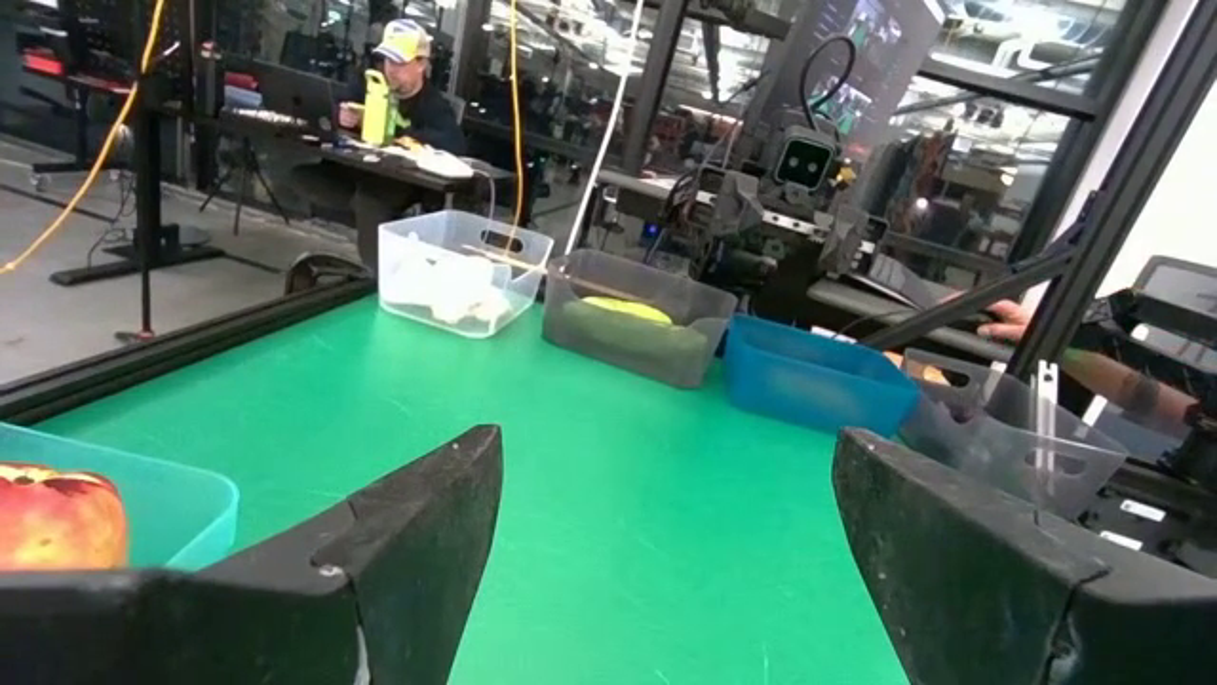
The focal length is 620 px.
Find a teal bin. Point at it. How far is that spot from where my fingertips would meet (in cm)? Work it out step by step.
Where the fingertips would meet: pixel (671, 456), depth ≈ 11.0 cm
Teal bin: pixel (818, 381), depth ≈ 60.3 cm
Ahead = object depth - fingertip depth = 60.3 - 11.0 = 49.3 cm
Right of the fingertips ≈ 19.0 cm
Down from the fingertips ≈ 1.3 cm
Total distance = sqrt(ahead^2 + right^2 + down^2) = sqrt(49.3^2 + 19.0^2 + 1.3^2) = 52.9 cm
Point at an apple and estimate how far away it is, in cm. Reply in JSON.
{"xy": [61, 505], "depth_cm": 19.1}
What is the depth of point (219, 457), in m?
0.355
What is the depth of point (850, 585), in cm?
39.7
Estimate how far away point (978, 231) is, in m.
3.290
